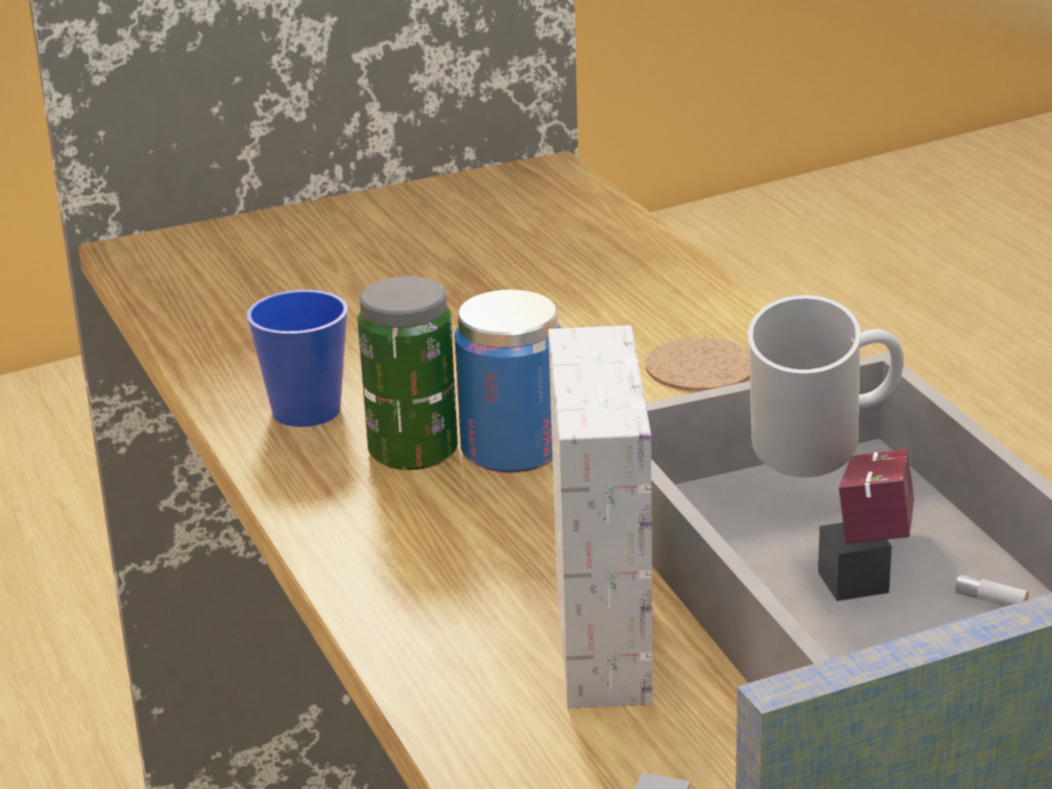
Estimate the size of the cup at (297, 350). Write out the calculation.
Real size: about 11.9 cm
Opposite edges: (297, 290), (297, 426)
Size in the image = 426 - 290 = 136 px
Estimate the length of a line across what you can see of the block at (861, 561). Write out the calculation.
Real size: about 5.4 cm
Opposite edges: (818, 561), (890, 561)
Size in the image = 890 - 818 = 72 px
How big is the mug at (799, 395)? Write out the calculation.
Real size: about 13.3 cm
Opposite edges: (762, 461), (848, 310)
Size in the image = sqrt((848 - 762)^2 + (461 - 310)^2) = 174 px
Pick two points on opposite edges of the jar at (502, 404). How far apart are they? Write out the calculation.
Real size: about 14.6 cm
Opposite edges: (498, 471), (510, 290)
Size in the image = sqrt((510 - 498)^2 + (471 - 290)^2) = 181 px
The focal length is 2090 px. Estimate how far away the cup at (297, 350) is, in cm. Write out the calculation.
Depth = focal length * real size / size in the image = 2090 * 11.9 / 136 = 182.9 cm
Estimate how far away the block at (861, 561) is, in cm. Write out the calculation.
Depth = focal length * real size / size in the image = 2090 * 5.4 / 72 = 156.8 cm
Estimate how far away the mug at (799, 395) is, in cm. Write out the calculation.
Depth = focal length * real size / size in the image = 2090 * 13.3 / 174 = 159.8 cm
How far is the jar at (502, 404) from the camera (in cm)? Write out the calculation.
Depth = focal length * real size / size in the image = 2090 * 14.6 / 181 = 168.6 cm
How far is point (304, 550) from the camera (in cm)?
160.3
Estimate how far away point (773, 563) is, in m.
1.560
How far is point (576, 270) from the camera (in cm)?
204.8
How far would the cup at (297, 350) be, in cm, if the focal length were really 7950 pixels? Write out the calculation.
Depth = focal length * real size / size in the image = 7950 * 11.9 / 136 = 695.6 cm
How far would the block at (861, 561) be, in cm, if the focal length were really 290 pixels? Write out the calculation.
Depth = focal length * real size / size in the image = 290 * 5.4 / 72 = 21.8 cm
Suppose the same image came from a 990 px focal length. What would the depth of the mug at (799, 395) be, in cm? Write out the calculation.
Depth = focal length * real size / size in the image = 990 * 13.3 / 174 = 75.7 cm
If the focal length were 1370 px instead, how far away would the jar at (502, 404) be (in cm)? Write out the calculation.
Depth = focal length * real size / size in the image = 1370 * 14.6 / 181 = 110.5 cm
